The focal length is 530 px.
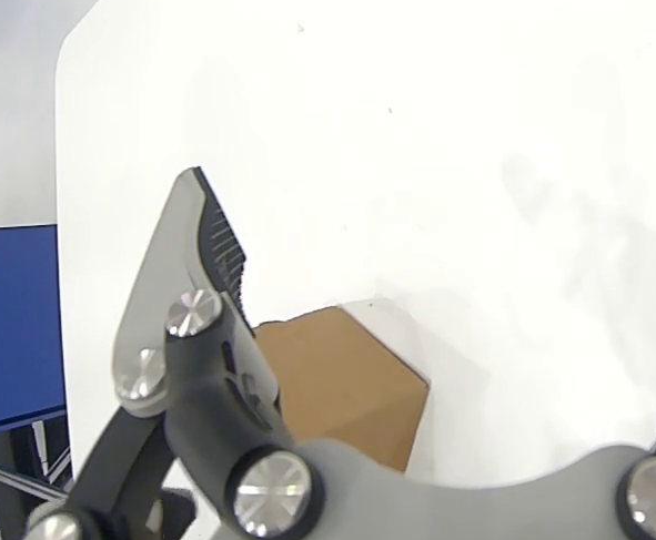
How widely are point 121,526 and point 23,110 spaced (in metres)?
3.98

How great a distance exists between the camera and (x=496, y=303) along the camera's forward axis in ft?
0.81

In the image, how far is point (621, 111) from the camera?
18.8cm

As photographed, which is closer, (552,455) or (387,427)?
(552,455)

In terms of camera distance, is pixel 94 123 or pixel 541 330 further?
pixel 94 123

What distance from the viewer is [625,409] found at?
20.6 cm

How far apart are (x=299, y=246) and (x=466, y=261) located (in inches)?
5.29

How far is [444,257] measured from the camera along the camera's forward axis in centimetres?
27.0

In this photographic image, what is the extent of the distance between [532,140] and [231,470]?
0.637ft

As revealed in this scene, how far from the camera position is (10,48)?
383.0 centimetres

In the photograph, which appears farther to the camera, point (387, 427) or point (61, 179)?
point (61, 179)

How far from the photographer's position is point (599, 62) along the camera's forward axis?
192 millimetres

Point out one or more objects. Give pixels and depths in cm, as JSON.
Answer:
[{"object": "carton", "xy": [344, 375], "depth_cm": 28.0}]

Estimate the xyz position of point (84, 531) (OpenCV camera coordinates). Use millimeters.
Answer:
(-30, 33, 84)

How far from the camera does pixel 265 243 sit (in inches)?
15.53

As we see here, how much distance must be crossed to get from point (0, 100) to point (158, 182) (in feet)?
13.60

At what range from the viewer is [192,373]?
0.287 ft

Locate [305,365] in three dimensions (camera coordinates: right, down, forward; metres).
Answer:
(-0.006, 0.044, 0.274)
